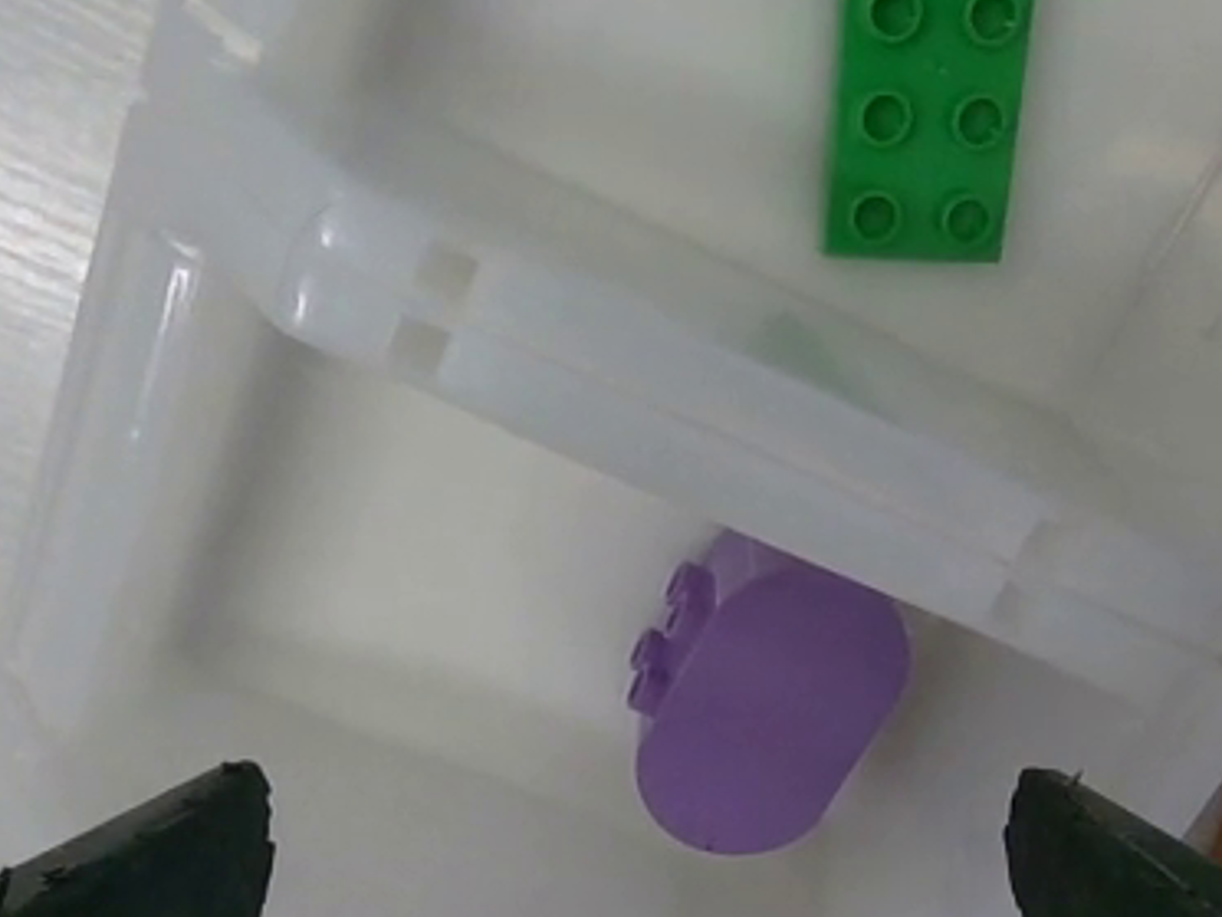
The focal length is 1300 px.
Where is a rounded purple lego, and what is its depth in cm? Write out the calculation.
Location: (770, 701)
Edge pixels: (639, 647), (860, 758)
Apparent size = √((860 − 639)² + (758 − 647)²) = 247 px
Real size ≈ 4.7 cm
Depth = focal length × real size / apparent size = 1300 × 4.7 / 247 = 24.7 cm
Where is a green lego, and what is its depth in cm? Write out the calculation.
Location: (934, 50)
Edge pixels: (838, 47), (1025, 61)
Apparent size = √((1025 − 838)² + (61 − 47)²) = 188 px
Real size ≈ 3.1 cm
Depth = focal length × real size / apparent size = 1300 × 3.1 / 188 = 21.4 cm
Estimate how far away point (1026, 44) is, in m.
0.211
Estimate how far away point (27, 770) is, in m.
0.224
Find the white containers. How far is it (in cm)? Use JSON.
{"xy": [589, 396], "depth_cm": 16.9}
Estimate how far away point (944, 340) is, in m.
0.241
